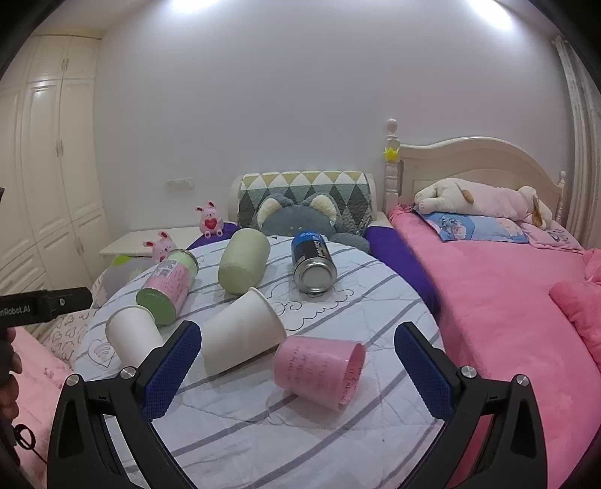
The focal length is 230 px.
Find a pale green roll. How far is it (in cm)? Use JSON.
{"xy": [245, 257], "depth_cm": 34.7}
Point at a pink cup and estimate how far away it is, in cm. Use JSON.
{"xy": [322, 371], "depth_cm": 16.5}
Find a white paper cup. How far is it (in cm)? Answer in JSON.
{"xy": [132, 333], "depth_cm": 18.9}
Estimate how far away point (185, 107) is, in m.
1.064
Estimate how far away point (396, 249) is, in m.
0.779
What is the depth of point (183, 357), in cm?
8.7
